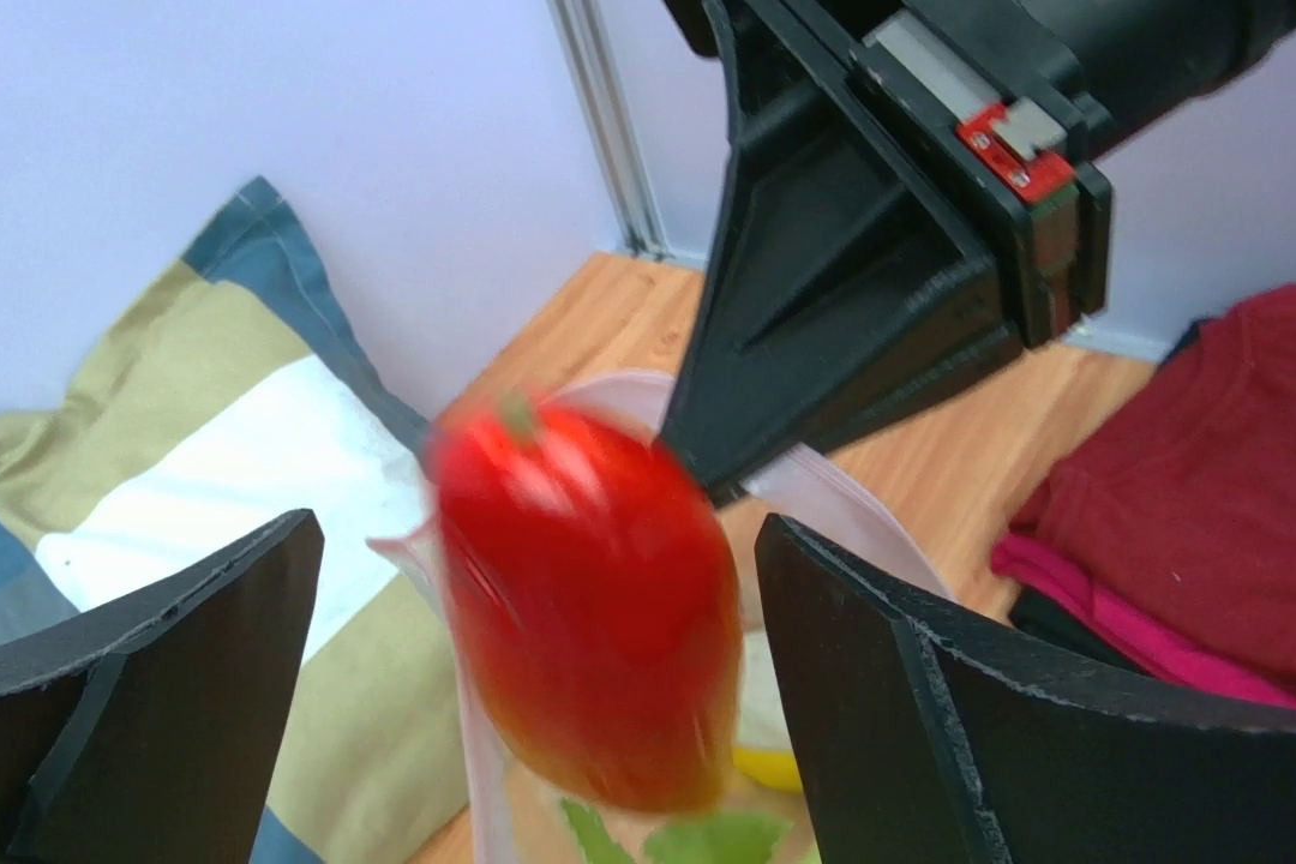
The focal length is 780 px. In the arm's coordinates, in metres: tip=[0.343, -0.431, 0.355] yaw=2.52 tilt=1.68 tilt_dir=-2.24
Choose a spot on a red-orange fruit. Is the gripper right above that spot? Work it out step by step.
Red-orange fruit: at (585, 604)
Spot straight below the gripper: (538, 538)
Error right in the image ≈ 0.007 m
Error up in the image ≈ -0.013 m
Image right, in the arm's axes = (cos(yaw), sin(yaw)) = (cos(2.52), sin(2.52)) = (-0.813, 0.582)
Image up, in the arm's axes = (-sin(yaw), cos(yaw)) = (-0.582, -0.813)
Move = error right × image right + error up × image up = 0.007 × (-0.813, 0.582) + (-0.013) × (-0.582, -0.813) = (0.002, 0.015) m
Goal = tip + move = (0.343, -0.431) + (0.002, 0.015) = (0.345, -0.416) m
Distance to move = √(0.002² + 0.015²) = 0.015 m
Lined up (within 0.02 m)? 0.015 < 0.02, so yes
